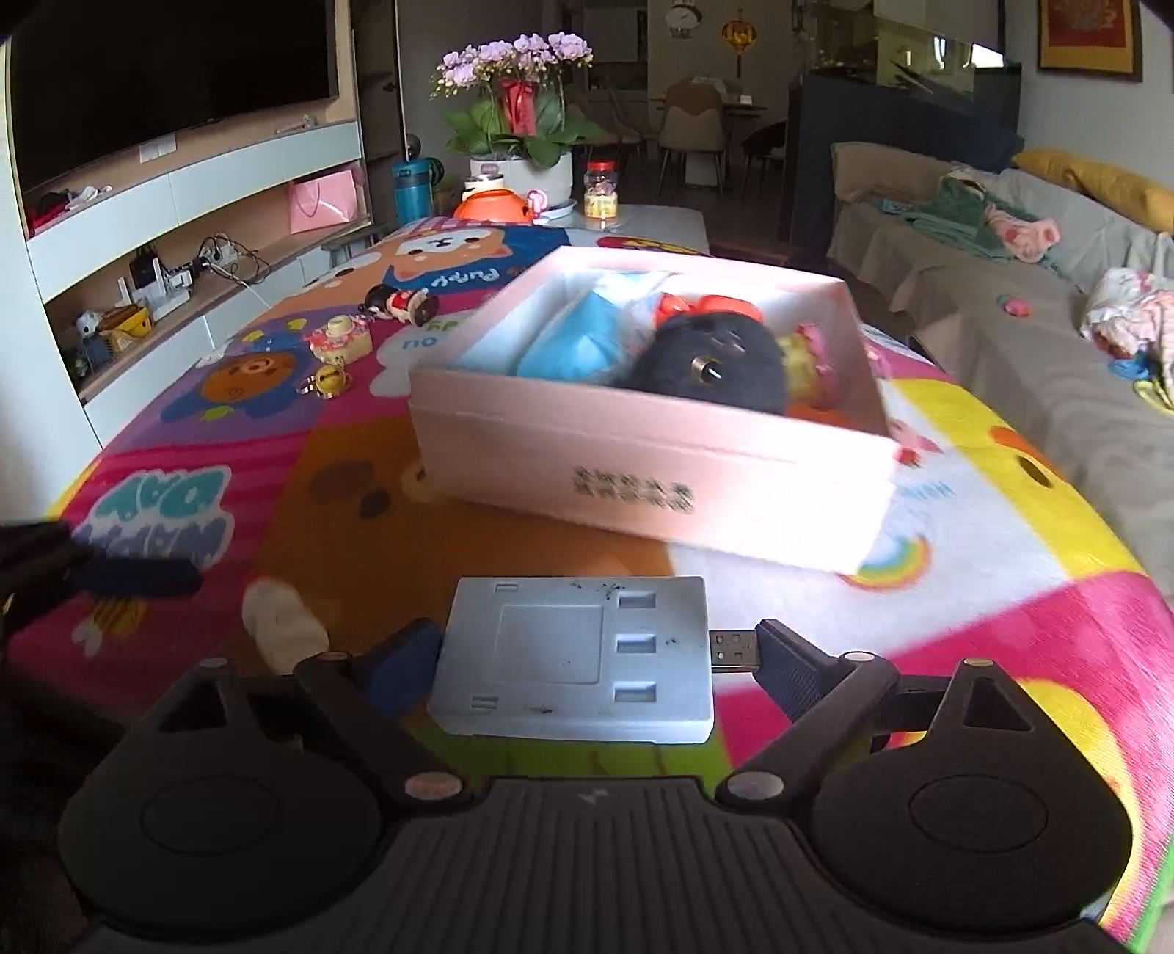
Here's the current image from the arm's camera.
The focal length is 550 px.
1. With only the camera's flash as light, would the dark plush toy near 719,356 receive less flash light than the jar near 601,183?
no
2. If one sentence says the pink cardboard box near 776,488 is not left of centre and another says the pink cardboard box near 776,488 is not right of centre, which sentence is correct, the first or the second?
the first
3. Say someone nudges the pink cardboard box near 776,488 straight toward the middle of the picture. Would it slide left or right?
left
